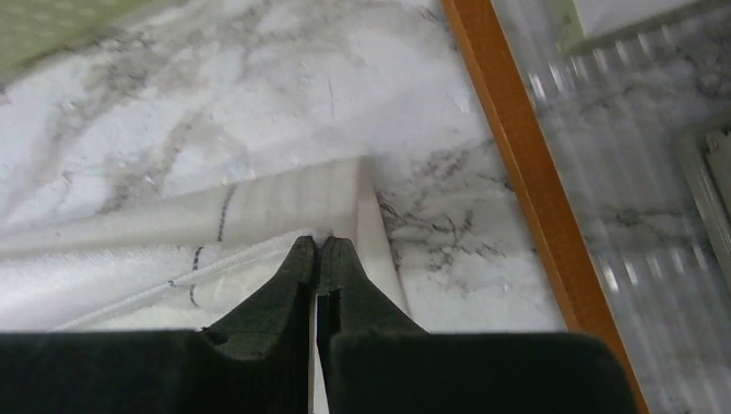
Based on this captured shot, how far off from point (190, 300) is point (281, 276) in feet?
0.516

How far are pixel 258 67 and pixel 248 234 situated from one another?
92 millimetres

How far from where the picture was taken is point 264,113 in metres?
0.260

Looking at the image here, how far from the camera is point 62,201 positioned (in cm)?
29.0

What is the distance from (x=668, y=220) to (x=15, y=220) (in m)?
0.379

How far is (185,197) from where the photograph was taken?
271 millimetres

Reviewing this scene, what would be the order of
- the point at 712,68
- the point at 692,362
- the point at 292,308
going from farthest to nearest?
1. the point at 692,362
2. the point at 712,68
3. the point at 292,308

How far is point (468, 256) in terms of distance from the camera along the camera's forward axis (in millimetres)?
251

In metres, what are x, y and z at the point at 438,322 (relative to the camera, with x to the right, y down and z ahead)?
(0.039, 0.062, 0.259)

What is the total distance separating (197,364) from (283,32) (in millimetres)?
243

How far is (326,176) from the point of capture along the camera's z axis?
0.824 ft

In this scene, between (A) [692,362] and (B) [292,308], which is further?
(A) [692,362]

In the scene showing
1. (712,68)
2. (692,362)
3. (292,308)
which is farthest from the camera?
(692,362)

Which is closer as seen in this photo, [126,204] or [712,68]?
[712,68]

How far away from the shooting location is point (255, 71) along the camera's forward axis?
0.845 ft

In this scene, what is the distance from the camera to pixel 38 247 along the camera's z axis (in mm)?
273

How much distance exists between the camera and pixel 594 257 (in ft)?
0.784

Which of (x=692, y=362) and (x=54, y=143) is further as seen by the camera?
(x=54, y=143)

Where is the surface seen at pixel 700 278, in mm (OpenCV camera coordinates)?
(160, 34, 232)

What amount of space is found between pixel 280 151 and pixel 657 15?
7.21 inches

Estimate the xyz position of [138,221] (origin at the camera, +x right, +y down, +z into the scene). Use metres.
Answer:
(-0.129, 0.008, 0.264)

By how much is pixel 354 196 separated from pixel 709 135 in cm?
15.7

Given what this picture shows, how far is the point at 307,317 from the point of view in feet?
0.310
